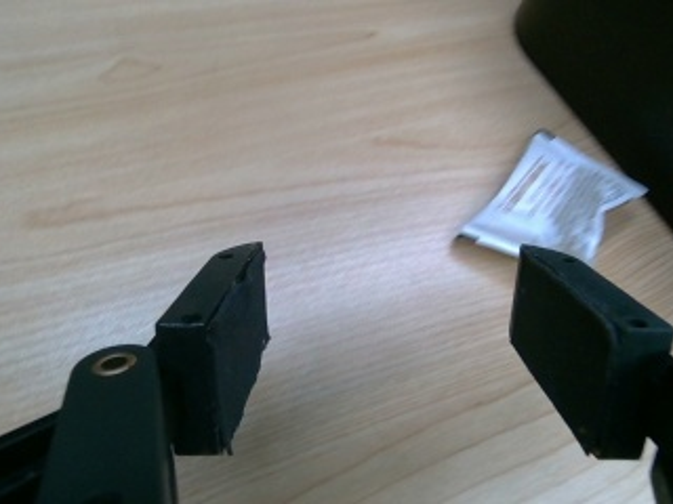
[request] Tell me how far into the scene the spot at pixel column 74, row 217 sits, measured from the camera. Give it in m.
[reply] The spot at pixel column 74, row 217 lies at roughly 0.140 metres from the camera.
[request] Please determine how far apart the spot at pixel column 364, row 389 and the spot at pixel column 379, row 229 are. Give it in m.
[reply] The straight-line distance between the spot at pixel column 364, row 389 and the spot at pixel column 379, row 229 is 0.052 metres.
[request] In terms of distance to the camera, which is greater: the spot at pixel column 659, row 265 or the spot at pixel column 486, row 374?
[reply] Given the spot at pixel column 659, row 265 and the spot at pixel column 486, row 374, the farther one from the lens is the spot at pixel column 659, row 265.
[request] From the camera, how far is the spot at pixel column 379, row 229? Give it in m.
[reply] Relative to the camera, the spot at pixel column 379, row 229 sits at a depth of 0.152 metres.
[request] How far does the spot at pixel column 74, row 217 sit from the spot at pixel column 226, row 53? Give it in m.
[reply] The actual distance between the spot at pixel column 226, row 53 and the spot at pixel column 74, row 217 is close to 0.087 metres.
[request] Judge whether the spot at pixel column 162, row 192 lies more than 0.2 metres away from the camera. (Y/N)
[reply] N
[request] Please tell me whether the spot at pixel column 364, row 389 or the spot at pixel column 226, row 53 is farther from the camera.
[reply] Looking at the spot at pixel column 364, row 389 and the spot at pixel column 226, row 53, the one further back is the spot at pixel column 226, row 53.
